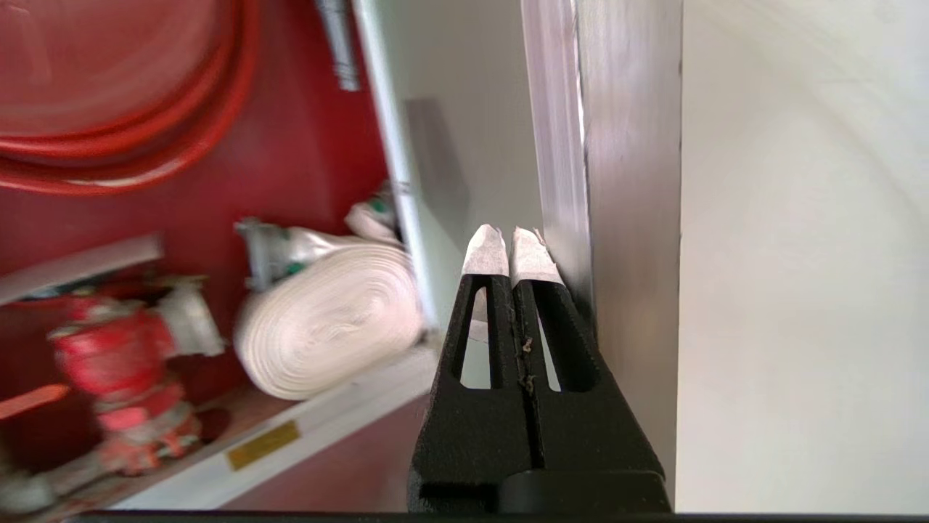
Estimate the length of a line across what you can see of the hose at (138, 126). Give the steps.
Real size ≈ 28.0 cm
Endpoints: (30, 191), (256, 57)
Size in the image = √((256 − 30)² + (191 − 57)²) = 263 px
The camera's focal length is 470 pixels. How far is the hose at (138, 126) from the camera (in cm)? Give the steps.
Distance from the camera = focal length × real size / size in the image = 470 × 28.0 / 263 = 50.0 cm
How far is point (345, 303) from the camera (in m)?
0.717
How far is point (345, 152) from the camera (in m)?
0.778
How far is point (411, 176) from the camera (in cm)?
62.6
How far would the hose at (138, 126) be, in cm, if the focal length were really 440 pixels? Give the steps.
Distance from the camera = focal length × real size / size in the image = 440 × 28.0 / 263 = 46.8 cm
